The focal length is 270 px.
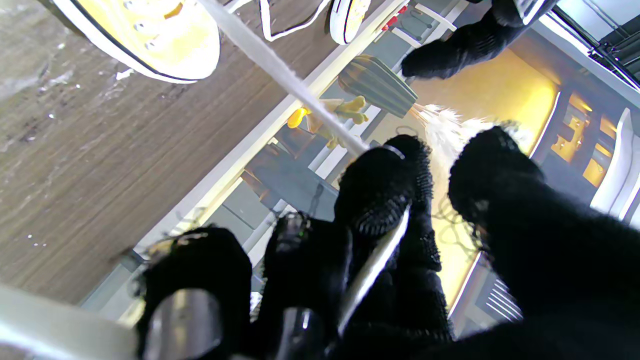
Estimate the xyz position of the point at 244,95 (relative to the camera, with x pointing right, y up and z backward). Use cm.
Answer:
(-11.6, 14.1, -43.2)

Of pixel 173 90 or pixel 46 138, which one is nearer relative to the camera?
pixel 46 138

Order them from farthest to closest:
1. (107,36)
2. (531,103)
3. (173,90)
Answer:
(531,103) → (173,90) → (107,36)

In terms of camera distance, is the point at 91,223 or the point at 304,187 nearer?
the point at 91,223

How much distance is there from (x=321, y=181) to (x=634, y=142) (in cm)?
79.5

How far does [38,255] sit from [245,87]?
32.5 centimetres

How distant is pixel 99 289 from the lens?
45.5cm

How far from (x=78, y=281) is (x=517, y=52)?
102.0 cm

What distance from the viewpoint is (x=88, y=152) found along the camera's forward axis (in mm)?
257

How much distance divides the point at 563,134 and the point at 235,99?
29.43 inches

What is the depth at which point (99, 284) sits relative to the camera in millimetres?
457

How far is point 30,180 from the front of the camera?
226 mm

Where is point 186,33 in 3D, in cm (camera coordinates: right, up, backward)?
(-9.2, 10.6, -18.9)

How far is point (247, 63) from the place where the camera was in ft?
1.238

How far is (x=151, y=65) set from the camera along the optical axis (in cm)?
18.8

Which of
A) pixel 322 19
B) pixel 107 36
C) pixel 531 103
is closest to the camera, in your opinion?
pixel 107 36

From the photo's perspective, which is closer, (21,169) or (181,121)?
(21,169)

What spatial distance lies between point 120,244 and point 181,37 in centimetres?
38.4

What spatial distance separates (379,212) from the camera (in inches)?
3.07

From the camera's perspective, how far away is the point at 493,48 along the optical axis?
163mm

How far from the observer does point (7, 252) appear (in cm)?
25.2

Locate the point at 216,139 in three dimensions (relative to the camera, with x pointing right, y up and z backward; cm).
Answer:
(-16.9, 7.6, -45.7)

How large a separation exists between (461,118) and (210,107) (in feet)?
1.765
